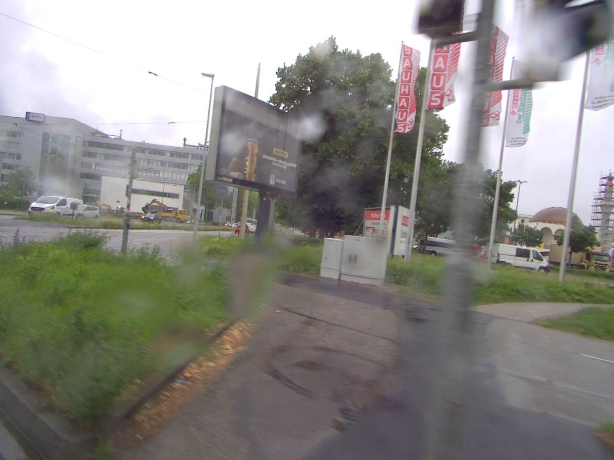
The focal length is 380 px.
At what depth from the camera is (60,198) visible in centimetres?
3289

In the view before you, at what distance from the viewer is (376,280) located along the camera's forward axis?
1042cm

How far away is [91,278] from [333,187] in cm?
3858

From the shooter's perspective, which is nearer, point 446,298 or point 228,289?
point 228,289

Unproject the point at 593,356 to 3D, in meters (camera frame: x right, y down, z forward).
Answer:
(4.44, 1.88, 5.58)

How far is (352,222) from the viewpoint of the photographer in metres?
39.6

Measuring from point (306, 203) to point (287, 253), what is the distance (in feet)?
114

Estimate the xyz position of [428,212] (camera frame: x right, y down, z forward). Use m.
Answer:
(11.80, -1.66, 36.22)

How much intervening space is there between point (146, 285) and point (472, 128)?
5382 millimetres

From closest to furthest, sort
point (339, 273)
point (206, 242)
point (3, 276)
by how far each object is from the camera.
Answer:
1. point (3, 276)
2. point (339, 273)
3. point (206, 242)

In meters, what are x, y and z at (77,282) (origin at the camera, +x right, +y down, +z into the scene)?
(-3.59, 0.80, 6.11)

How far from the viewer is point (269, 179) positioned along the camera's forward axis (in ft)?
43.8

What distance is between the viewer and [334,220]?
4243cm

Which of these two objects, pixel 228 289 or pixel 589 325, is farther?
pixel 589 325

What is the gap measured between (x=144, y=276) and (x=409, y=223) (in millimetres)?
10677

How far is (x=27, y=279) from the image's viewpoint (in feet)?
17.5

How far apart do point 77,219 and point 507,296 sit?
1262 inches

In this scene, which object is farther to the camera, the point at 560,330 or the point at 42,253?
the point at 42,253

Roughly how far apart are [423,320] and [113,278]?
18.0 ft

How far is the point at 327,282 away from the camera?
11.0 meters

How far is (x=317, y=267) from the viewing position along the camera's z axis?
12.3 metres

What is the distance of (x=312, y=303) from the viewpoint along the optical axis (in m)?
7.43

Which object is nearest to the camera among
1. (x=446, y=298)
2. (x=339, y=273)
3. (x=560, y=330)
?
(x=560, y=330)
